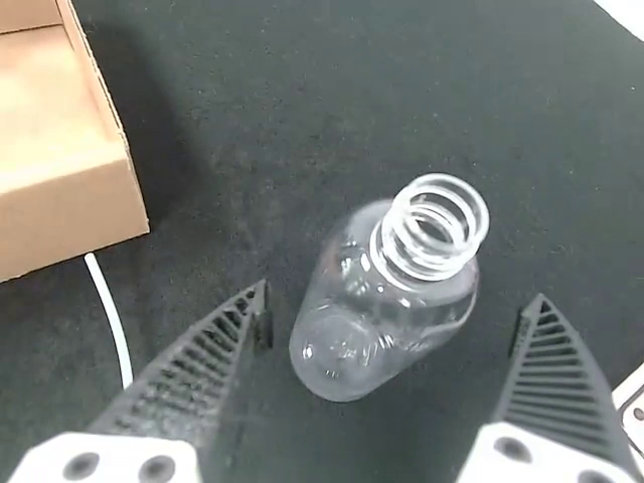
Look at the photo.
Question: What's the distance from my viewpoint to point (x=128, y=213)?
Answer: Depth: 0.172 m.

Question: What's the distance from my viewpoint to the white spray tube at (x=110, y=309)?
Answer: Depth: 0.171 m.

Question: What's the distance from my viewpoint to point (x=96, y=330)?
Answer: Depth: 0.173 m.

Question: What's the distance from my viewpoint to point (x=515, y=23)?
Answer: Depth: 0.304 m.

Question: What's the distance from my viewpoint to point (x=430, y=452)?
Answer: Depth: 0.169 m.

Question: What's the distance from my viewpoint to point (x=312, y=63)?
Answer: Depth: 0.257 m.

